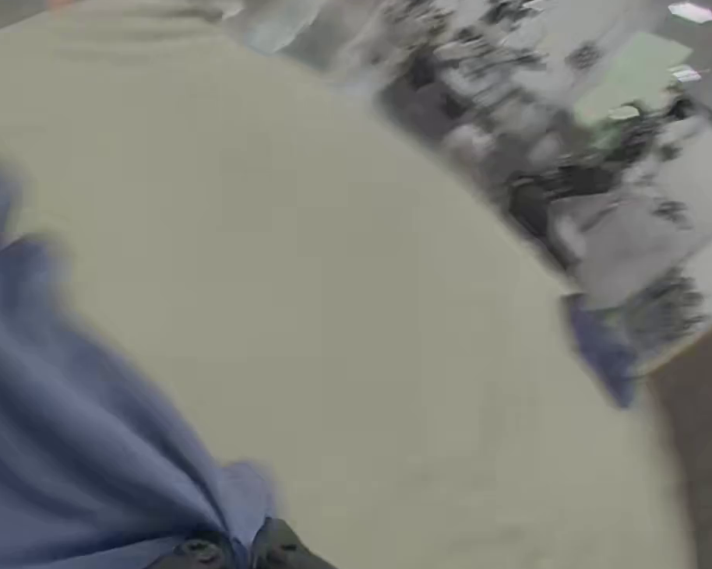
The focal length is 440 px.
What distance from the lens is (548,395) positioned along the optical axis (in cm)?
69.0

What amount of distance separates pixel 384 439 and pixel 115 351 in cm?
24.3

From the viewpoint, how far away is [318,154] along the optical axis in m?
0.661

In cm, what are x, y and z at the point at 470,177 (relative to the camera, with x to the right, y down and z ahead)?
(85.8, -78.3, 319.9)

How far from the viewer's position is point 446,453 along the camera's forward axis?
1.413 ft

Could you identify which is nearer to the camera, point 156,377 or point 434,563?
point 156,377

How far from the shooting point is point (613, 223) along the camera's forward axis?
133.49 inches

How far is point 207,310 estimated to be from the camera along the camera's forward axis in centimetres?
34.2

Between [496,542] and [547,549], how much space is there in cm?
12.2

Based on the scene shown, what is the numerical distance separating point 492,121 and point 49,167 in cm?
430.5

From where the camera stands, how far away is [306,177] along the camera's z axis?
1.938 feet

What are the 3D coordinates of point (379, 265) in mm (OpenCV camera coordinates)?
(30, -25, 563)

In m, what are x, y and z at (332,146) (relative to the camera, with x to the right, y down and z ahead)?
(-0.032, -0.227, 0.712)

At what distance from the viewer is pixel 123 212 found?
0.347 m

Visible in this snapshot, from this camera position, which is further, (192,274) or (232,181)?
(232,181)

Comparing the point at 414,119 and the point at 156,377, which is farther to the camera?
the point at 414,119

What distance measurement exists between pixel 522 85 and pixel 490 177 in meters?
1.060

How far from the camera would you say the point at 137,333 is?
0.283 metres

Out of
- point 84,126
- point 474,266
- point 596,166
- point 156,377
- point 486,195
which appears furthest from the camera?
point 486,195

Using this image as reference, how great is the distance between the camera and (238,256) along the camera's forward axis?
0.405m

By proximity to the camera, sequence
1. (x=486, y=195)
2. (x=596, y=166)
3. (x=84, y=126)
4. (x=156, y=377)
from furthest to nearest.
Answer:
(x=486, y=195) > (x=596, y=166) > (x=84, y=126) > (x=156, y=377)

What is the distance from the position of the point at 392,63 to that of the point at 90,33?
13.915 ft

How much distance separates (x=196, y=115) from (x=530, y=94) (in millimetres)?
4094
